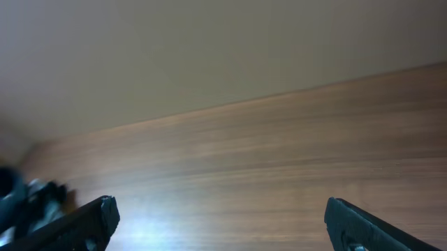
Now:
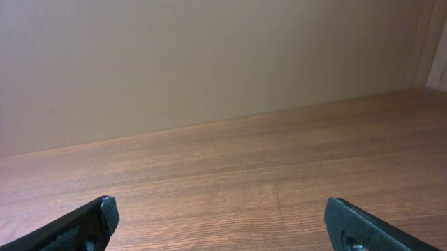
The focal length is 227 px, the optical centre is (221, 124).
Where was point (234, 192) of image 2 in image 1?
[320, 189]
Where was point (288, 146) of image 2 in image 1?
[369, 137]
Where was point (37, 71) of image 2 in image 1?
[113, 64]
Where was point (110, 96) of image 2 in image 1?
[181, 79]
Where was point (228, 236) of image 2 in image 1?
[322, 234]
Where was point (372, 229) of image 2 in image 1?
on the gripper
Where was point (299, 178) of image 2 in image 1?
[383, 179]
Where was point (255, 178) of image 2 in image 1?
[339, 175]
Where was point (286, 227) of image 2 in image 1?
hidden
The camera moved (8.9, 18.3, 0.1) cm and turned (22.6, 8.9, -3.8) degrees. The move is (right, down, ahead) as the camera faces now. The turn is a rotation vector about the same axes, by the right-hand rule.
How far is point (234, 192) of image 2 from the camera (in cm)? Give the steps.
In image 1: (320, 189)
Lens distortion: small
Without the rotation = (320, 189) rotated by (-22.6, -8.9, 3.8) degrees = (289, 304)
Shift in y = 304 − 192 = 112 px
Pixels from centre = 304 − 124 = 180 px
Depth = (focal length × move down − pixels from centre × move ahead) / shift = (227 × 18.3 − 180 × 0.1) / 112 = (4154.1 − 18) / 112 = 4136.1 / 112 = 36.9 cm
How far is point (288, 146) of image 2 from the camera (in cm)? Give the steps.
In image 1: (369, 137)
Lens distortion: small
Without the rotation = (369, 137) rotated by (-22.6, -8.9, 3.8) degrees = (332, 238)
Shift in y = 238 − 146 = 92 px
Pixels from centre = 238 − 124 = 114 px
Depth = (focal length × move down − pixels from centre × move ahead) / shift = (227 × 18.3 − 114 × 0.1) / 92 = (4154.1 − 11.4) / 92 = 4142.7 / 92 = 45.0 cm
